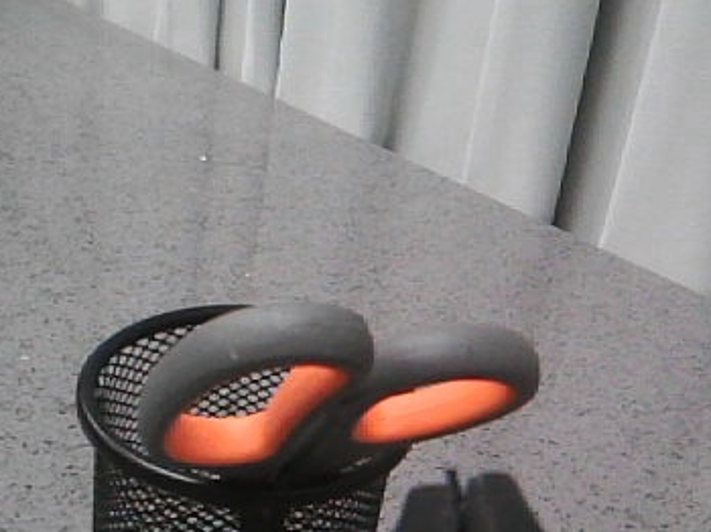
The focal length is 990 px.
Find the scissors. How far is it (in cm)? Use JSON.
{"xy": [301, 358], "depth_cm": 16.8}
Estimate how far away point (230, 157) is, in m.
0.68
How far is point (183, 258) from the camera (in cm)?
53.5
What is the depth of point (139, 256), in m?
0.53
